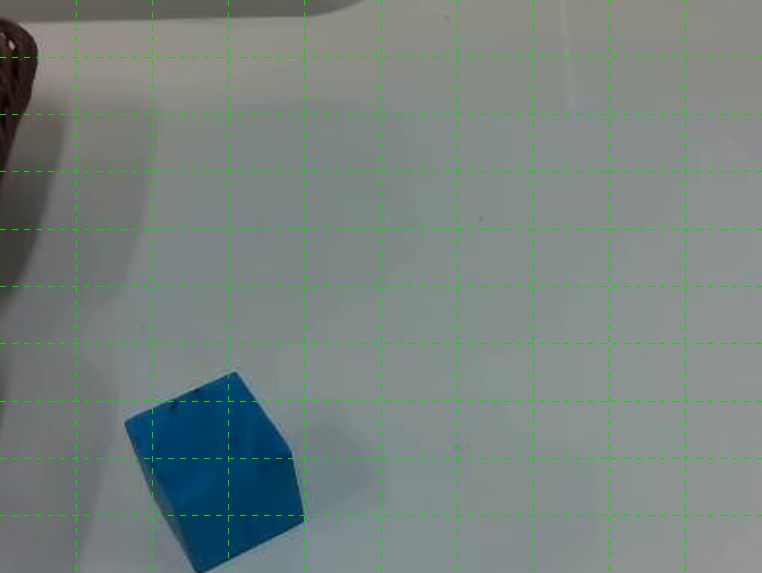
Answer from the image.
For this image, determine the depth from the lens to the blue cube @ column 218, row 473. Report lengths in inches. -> 16.7
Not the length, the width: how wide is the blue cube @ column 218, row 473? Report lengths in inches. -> 2.1
